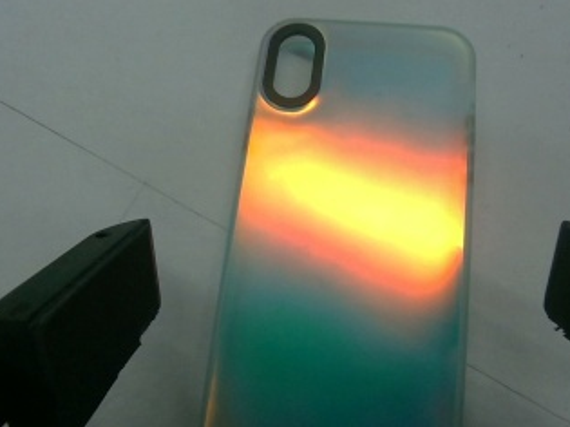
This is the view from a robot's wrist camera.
[request] Could you estimate how far the surface at x=198, y=364 is from the camera (centimetres)? Tell me briefly.
[reply] Close to 12.8 centimetres.
[request] How far is the surface at x=353, y=228 from where the picture was taken (centimetres)? Tell me briefly.
[reply] 12.8 centimetres, roughly.
[request] what is distance of the surface at x=297, y=102 to the camera
(Unit: centimetres) Tell me briefly.
[reply] Close to 13.9 centimetres.
[request] What is the distance between the camera and the surface at x=471, y=46 (centimetres)? Answer in a sentence.
[reply] It's roughly 13.8 centimetres from the lens.
[request] Give an estimate of the distance between the surface at x=297, y=102 and the surface at x=471, y=46. (Unit: centimetres) Tell me briefly.
[reply] Around 6.7 centimetres.
[request] Check: the surface at x=330, y=176 nearer than 20 centimetres to camera? (yes/no)
[reply] yes
[request] Are the camera and the surface at x=13, y=178 less than 30 centimetres apart? (yes/no)
[reply] yes
